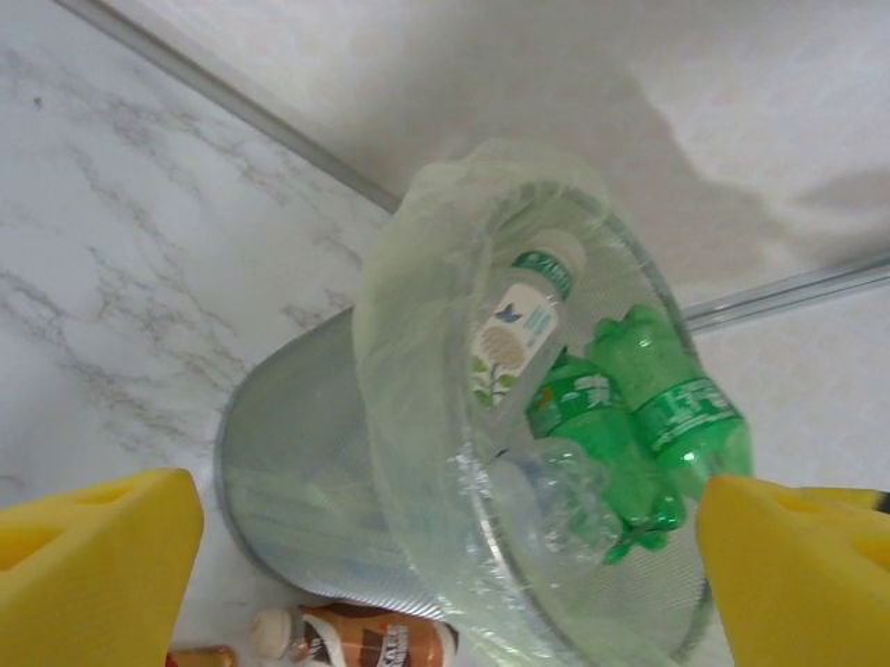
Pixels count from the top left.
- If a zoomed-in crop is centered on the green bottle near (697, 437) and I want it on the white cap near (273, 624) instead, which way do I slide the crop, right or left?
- left
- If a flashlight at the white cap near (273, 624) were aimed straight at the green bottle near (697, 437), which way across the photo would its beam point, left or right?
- right
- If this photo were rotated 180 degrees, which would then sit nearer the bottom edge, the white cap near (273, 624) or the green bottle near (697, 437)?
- the green bottle
